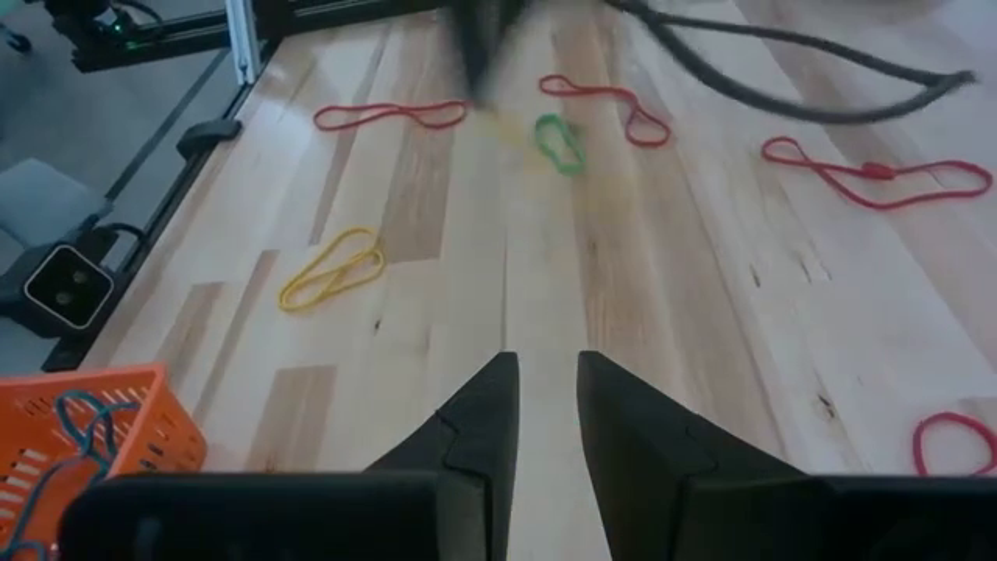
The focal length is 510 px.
Q: In the end effector frame, what up/down move lines me up with the small square orange plastic bin seen at (158, 435) (millimeters)? Use signs: + is up.
A: -86
Q: How much lateral travel brings the tool tip in line with the small square orange plastic bin seen at (158, 435) (millimeters)? Positive means left.
A: 164
Q: Teleop check — nudging the hand 40mm forward, would it still be short of the small square orange plastic bin seen at (158, 435)? Yes or no?
A: Yes.
